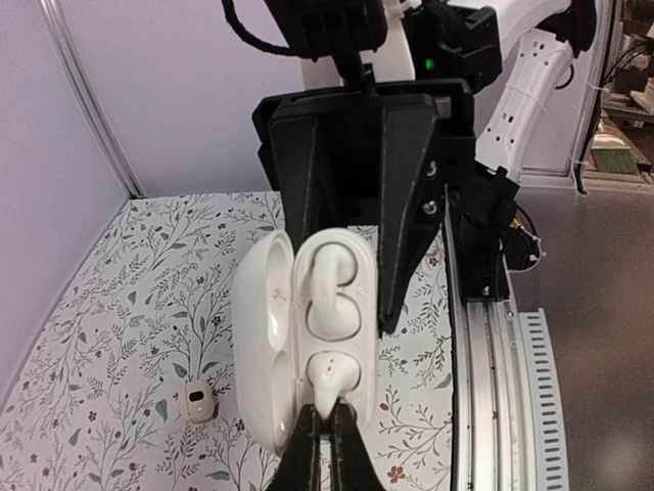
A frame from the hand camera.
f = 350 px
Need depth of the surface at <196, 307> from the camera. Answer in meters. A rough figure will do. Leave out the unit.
0.50
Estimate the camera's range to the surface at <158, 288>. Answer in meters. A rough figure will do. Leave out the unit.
0.54
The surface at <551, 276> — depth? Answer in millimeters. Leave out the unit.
434
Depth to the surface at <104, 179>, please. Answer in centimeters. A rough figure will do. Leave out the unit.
72
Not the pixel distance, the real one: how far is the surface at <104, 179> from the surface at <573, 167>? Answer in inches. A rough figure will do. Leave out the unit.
41
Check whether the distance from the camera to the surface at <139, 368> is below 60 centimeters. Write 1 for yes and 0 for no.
1
